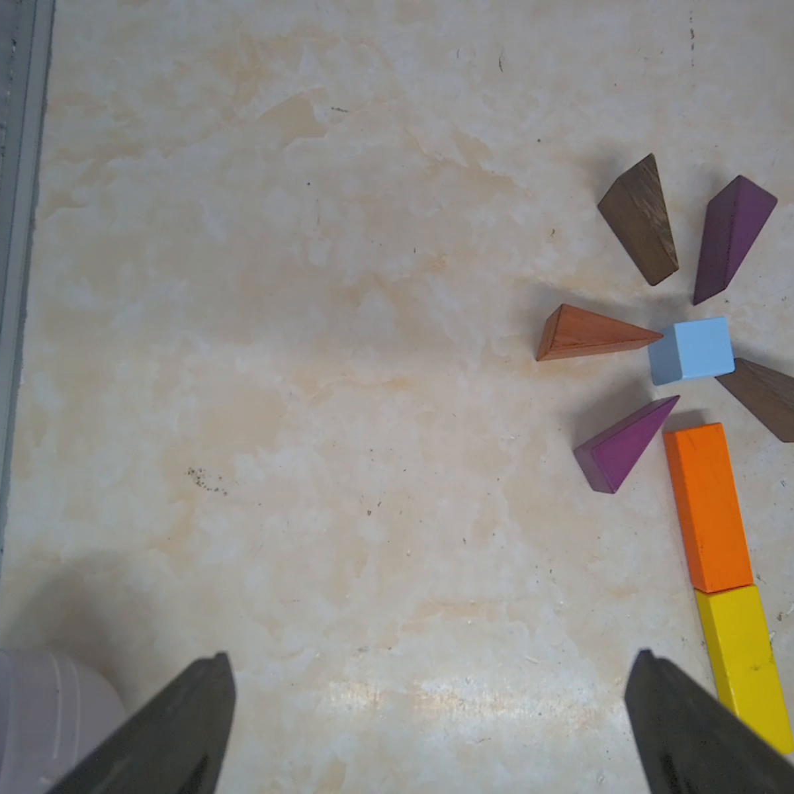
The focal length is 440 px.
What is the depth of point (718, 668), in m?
0.26
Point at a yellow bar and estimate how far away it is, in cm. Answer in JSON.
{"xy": [749, 687], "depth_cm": 25.1}
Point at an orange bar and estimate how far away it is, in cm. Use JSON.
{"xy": [705, 489], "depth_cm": 25.5}
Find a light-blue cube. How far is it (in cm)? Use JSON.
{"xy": [691, 351], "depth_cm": 24.3}
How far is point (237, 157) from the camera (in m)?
0.27
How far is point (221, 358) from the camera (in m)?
0.27
